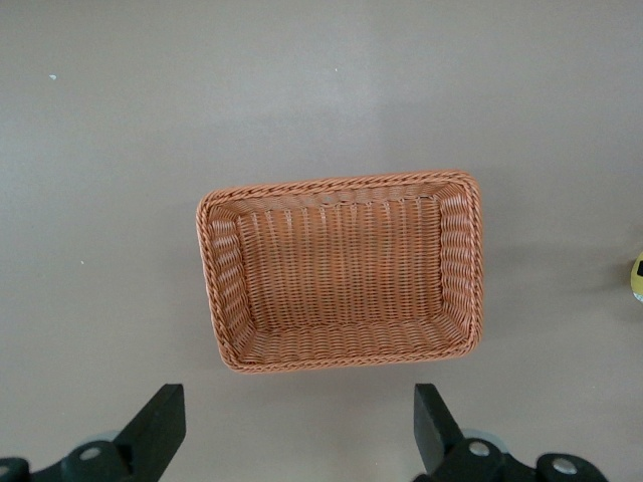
Would the jaws have to travel up or down in the wrist-cam image to be aimed directly at the brown basket seen at [343, 185]? -> In the picture, up.
How much farther forward along the approach axis is the brown basket seen at [343, 185] than the fingertips? Use inches. -> Around 12.0 inches to go.
Give the horizontal offset in the image from the fingertips to the brown basket seen at [343, 185]. Use inches. -> About 1.2 inches right.
